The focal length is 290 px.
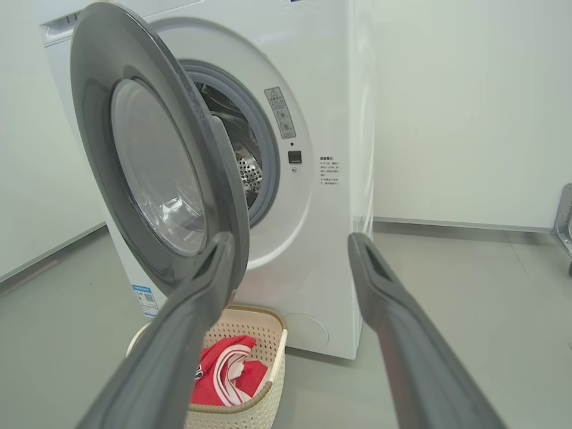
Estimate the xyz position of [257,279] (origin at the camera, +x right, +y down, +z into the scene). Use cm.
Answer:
(-6.2, 13.6, 59.4)

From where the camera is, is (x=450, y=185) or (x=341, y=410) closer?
(x=341, y=410)

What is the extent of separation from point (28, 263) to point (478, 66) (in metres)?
1.66

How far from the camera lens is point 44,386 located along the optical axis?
63.5 cm

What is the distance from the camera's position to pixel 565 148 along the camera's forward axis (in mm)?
852

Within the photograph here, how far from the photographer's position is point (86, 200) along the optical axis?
1.26 meters

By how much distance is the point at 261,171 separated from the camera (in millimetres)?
529

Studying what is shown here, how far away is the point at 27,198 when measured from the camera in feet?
3.43

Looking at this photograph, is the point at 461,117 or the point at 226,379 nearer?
the point at 226,379

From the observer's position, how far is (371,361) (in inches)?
23.90

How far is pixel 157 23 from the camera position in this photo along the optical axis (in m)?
0.47

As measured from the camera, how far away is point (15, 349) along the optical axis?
76.1 cm

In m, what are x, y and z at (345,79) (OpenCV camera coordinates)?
(0.082, -0.187, 0.420)

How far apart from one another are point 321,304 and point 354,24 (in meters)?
0.46

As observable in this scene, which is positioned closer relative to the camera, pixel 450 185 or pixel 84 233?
pixel 450 185

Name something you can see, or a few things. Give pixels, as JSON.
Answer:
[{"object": "door", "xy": [160, 160]}]

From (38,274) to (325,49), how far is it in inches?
57.76

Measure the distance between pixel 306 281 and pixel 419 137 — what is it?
69.2 centimetres
